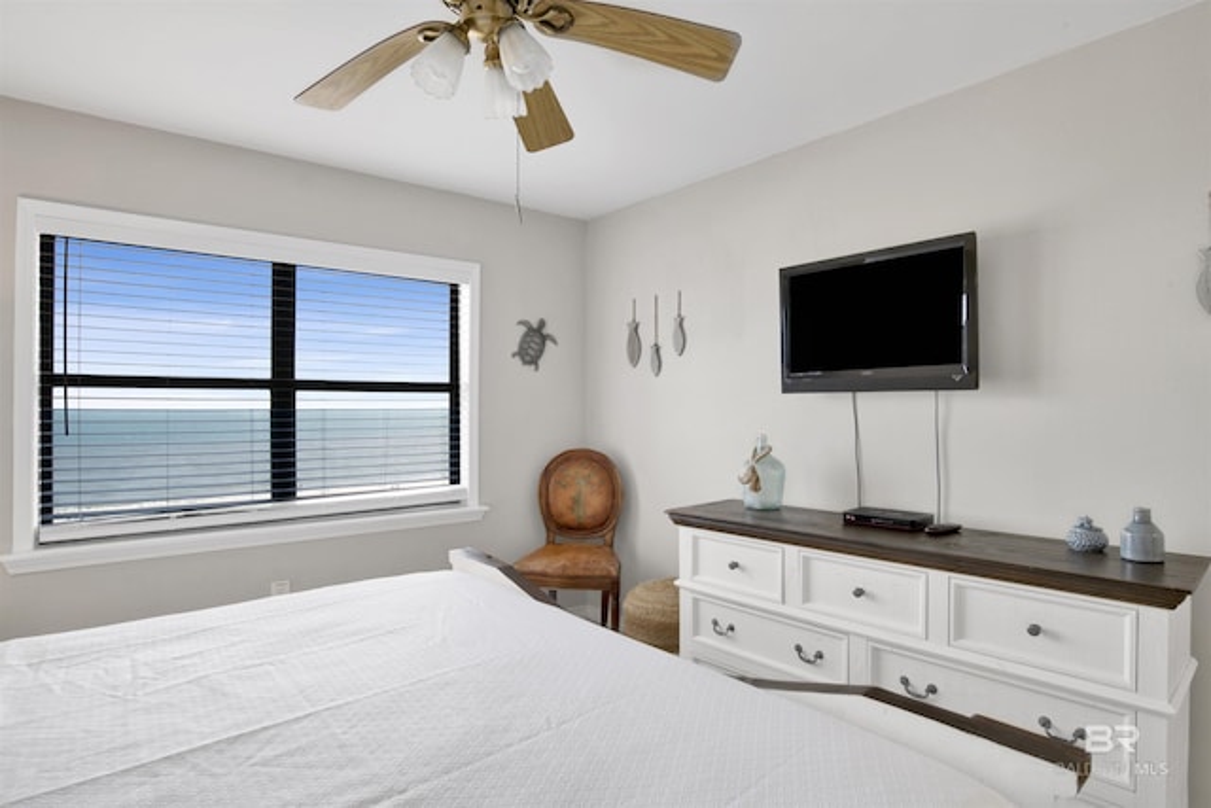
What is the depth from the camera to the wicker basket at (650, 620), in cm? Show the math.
Opposite edges: (670, 577), (670, 653)
Actual size across the line of sight: about 34.1 cm
Size in pixels = 653 - 577 = 76 px
Focal length: about 670 px
Depth = focal length * actual size / size in pixels = 670 * 34.1 / 76 = 300.6 cm
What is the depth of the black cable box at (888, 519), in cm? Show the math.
Opposite edges: (842, 513), (933, 522)
Actual size across the line of sight: about 33.1 cm
Size in pixels = sqrt((933 - 842)^2 + (522 - 513)^2) = 91 px
Depth = focal length * actual size / size in pixels = 670 * 33.1 / 91 = 243.7 cm
